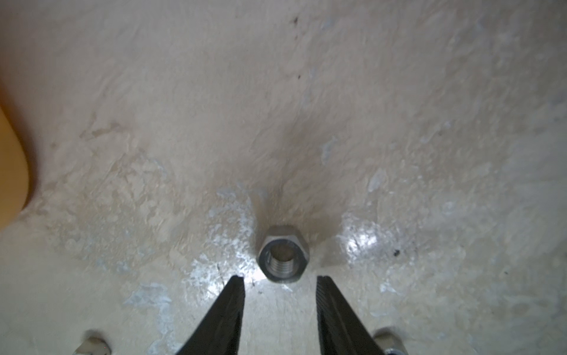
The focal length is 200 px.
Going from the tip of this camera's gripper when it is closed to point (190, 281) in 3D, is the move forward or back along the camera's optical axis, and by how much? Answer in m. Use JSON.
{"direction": "forward", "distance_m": 0.024}

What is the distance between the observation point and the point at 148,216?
0.114 m

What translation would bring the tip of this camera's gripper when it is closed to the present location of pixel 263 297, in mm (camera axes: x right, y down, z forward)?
(-10, 15, 21)

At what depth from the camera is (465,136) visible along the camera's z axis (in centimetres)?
9.0

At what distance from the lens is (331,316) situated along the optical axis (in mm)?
72

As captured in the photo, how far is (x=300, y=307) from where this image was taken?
11.5cm

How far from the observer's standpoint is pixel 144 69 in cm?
9.9

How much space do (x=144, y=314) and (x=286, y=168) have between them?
128 mm

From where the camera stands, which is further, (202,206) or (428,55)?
(202,206)

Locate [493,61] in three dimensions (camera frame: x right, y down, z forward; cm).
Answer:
(9.1, -4.5, 8.4)

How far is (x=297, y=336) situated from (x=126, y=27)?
0.178m

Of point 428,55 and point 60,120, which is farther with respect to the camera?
point 60,120

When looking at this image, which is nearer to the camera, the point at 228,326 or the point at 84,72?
the point at 228,326

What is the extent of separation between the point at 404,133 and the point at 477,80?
3.5 centimetres

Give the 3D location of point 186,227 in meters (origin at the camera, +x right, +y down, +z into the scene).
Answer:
(-0.053, 0.027, 0.113)

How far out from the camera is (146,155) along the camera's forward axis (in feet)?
0.352

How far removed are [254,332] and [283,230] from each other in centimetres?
6.8

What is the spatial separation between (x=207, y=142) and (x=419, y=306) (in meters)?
0.139

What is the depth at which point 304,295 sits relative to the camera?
113 mm

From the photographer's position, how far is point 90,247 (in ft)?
0.399

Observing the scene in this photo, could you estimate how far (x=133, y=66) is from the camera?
99mm

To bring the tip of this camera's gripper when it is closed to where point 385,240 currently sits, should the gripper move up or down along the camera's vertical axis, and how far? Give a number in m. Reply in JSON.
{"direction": "up", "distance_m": 0.020}

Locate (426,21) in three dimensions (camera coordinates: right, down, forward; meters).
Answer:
(0.062, -0.061, 0.084)

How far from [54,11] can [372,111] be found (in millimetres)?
161

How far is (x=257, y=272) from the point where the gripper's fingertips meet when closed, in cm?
2.3
